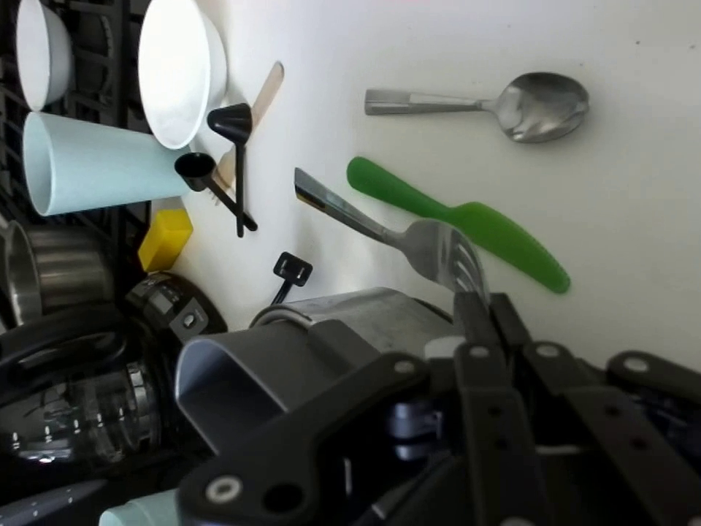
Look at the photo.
Depth estimate for the spot at pixel (588,59), please.
Answer: 24.4 cm.
What's the camera's distance to the spot at pixel (266,141)?
Answer: 45.2 cm.
Need depth of the spot at pixel (285,246) from the camera.
Answer: 44.8 cm.
From where the camera sits, does the spot at pixel (99,239) lie nearer than the spot at pixel (170,87)?
Answer: Nope.
Given the spot at pixel (634,473) and the spot at pixel (429,183), return the one farther from the camera.
Answer: The spot at pixel (429,183).
What is the Euclidean distance between the spot at pixel (429,183) and the spot at pixel (170,87)?
Answer: 31.8 cm.
